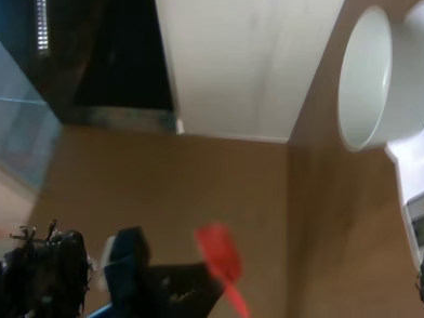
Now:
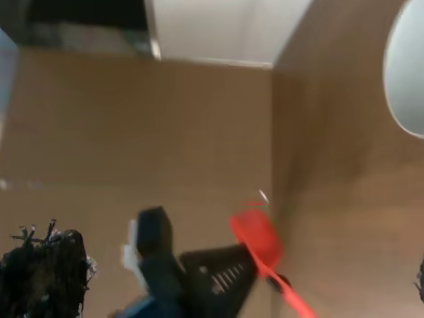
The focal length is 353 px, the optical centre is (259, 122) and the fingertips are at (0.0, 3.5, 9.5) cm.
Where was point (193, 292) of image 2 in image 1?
[151, 298]
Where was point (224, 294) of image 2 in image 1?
[180, 302]
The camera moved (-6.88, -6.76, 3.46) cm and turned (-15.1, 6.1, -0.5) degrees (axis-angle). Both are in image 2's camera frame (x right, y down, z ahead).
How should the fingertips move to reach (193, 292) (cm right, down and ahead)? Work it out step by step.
Match in image 1: (151, 298)
Lens distortion: small
With the camera's turn undone = (151, 298) rotated by (15.1, -6.1, 0.5) degrees = (119, 196)
Parallax in y = 196 − 292 = -96 px
Pixels from centre = 196 − 122 = 74 px
Depth = (focal length × move down − pixels from centre × move ahead) ÷ parallax = (353 × (-6.76) − 74 × 3.46) ÷ (-96) = (-2386.28 − 256.04) ÷ (-96) = -2642.32 ÷ (-96) = 27.5 cm
Right of the camera ≈ -5.3 cm
Down from the camera ≈ 13.4 cm
Offset = (right, down, depth) − fingertips = (-5.3, 13.4, 27.5) − (0.0, 3.5, 9.5) = (-5.3, 9.9, 18.0) cm
Would the fingertips close on that exact spot? no
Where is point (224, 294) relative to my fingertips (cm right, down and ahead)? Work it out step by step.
Match in image 1: (180, 302)
Lens distortion: small
With the camera's turn undone = (180, 302) rotated by (15.1, -6.1, 0.5) degrees = (147, 199)
Parallax in y = 199 − 294 = -95 px
Pixels from centre = 199 − 122 = 77 px
Depth = (focal length × move down − pixels from centre × move ahead) ÷ parallax = (353 × (-6.76) − 77 × 3.46) ÷ (-95) = (-2386.28 − 266.42) ÷ (-95) = -2652.7 ÷ (-95) = 27.9 cm
Right of the camera = (x − centre x) × depth ÷ focal length = (224 − 259) × 27.9 ÷ 353 = -2.8 cm
Down from the camera = (y − centre y) × depth ÷ focal length = (294 − 122) × 27.9 ÷ 353 = 13.6 cm
Offset = (right, down, depth) − fingertips = (-2.8, 13.6, 27.9) − (0.0, 3.5, 9.5) = (-2.8, 10.1, 18.4) cm
Would the fingertips close on that exact spot? no
